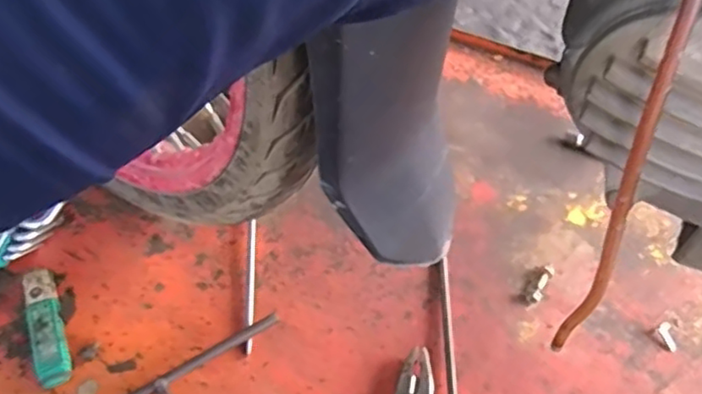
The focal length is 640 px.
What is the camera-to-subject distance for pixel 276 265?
0.548 m

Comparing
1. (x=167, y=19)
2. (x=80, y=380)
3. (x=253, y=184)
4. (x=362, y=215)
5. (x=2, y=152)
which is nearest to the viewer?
(x=167, y=19)

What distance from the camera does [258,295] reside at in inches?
20.83

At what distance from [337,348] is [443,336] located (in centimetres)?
8.4

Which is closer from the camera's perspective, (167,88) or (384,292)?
(167,88)

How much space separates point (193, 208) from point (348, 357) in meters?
0.165

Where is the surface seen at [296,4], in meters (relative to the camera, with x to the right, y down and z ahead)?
(-0.012, -0.043, 0.144)

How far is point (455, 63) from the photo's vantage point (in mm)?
701

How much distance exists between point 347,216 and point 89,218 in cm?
35.1

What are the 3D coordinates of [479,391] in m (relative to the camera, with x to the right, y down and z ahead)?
(0.096, 0.145, 0.478)

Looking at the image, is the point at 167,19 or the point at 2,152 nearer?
the point at 167,19

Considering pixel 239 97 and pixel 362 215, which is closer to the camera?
pixel 362 215

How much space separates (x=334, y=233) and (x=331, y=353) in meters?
0.110

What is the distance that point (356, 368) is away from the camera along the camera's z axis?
0.491 metres

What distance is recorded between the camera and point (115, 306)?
0.526 metres

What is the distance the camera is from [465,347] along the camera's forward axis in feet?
1.638

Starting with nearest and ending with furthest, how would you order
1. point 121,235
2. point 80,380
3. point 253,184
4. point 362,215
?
1. point 362,215
2. point 253,184
3. point 80,380
4. point 121,235

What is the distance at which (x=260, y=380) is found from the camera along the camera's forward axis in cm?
48.6

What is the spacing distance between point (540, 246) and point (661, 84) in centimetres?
39.8

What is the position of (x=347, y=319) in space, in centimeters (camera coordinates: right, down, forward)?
(-0.3, 9.8, 51.6)

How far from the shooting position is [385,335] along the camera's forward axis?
507 millimetres

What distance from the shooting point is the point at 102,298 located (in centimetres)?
53.2

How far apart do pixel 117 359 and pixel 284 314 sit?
0.133m
